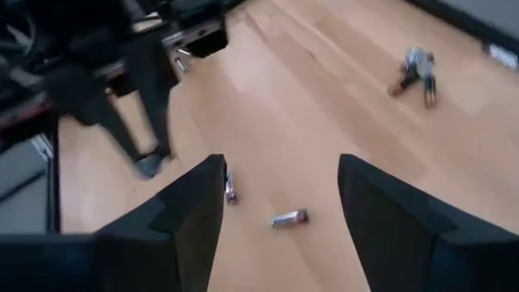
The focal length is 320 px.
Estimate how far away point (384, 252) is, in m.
0.077
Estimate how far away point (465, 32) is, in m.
0.481
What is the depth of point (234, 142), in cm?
51.6
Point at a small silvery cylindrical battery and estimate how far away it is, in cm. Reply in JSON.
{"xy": [297, 217], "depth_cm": 41.0}
